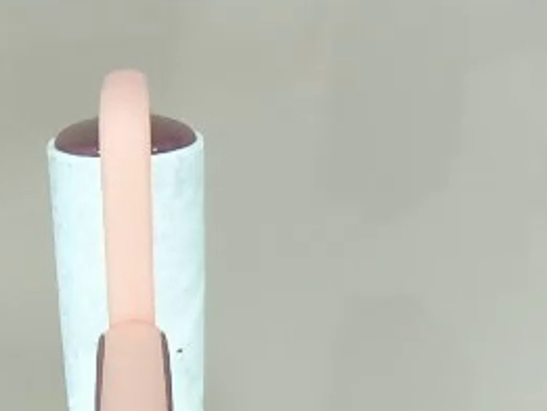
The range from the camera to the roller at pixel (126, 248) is 173 millimeters.
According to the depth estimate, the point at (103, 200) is 175 millimeters from the camera.
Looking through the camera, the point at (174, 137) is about 200 millimeters away.
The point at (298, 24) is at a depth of 379 millimeters.
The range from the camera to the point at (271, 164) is 385 millimeters.
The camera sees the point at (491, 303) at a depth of 428 millimeters.
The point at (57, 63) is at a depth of 352 millimeters.
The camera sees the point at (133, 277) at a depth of 172 millimeters.
